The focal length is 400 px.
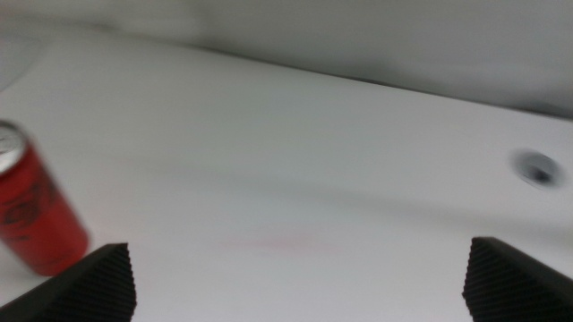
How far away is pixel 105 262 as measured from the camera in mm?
103

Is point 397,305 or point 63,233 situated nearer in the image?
point 63,233

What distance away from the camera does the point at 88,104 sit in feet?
1.631

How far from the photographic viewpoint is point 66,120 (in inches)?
18.83

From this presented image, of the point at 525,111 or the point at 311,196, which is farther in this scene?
the point at 525,111

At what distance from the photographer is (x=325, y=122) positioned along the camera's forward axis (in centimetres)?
50.7

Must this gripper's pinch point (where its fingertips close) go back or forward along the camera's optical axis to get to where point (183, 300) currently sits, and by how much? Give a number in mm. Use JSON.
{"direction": "forward", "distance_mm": 239}

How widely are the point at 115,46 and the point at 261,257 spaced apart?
14.99 inches

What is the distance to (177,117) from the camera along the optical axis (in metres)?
0.495

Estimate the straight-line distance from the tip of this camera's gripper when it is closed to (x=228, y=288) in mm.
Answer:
267

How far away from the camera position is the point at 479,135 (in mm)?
509

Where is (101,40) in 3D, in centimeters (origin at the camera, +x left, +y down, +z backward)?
(25.5, -17.5, -57.7)

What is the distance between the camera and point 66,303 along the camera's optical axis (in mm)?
88

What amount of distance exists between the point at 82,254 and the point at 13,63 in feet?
1.045

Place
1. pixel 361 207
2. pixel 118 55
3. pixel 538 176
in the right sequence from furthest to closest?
pixel 118 55 → pixel 538 176 → pixel 361 207

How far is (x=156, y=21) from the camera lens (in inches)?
22.36

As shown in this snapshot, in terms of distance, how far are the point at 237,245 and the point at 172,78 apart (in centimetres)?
26.3

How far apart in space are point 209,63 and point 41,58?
0.221 metres

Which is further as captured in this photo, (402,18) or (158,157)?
(402,18)

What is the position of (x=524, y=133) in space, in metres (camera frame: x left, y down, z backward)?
(-0.309, -0.038, -0.518)

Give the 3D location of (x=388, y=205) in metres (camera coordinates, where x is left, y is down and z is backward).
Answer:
(-0.114, 0.044, -0.432)

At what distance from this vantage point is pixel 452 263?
394 millimetres

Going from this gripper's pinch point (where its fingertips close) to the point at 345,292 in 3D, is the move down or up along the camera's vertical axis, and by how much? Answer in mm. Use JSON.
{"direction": "down", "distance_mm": 86}

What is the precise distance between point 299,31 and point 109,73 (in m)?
0.258

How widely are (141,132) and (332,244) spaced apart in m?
0.255

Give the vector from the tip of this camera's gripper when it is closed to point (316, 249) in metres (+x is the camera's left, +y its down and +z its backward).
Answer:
(-0.027, 0.052, -0.277)

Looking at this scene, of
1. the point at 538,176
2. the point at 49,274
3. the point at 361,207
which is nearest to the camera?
the point at 49,274
